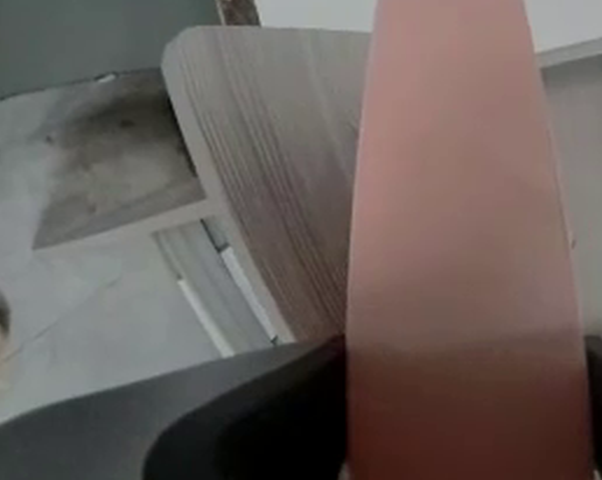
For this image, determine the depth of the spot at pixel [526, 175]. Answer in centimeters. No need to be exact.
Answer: 8 cm
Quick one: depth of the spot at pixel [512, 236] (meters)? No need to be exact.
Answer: 0.08 m
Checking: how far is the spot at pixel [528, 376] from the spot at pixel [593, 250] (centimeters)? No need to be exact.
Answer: 57 cm
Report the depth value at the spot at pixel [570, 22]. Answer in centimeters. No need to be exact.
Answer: 33 cm
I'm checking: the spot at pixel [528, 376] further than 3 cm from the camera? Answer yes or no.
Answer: yes
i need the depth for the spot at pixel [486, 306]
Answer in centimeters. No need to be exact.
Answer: 8 cm
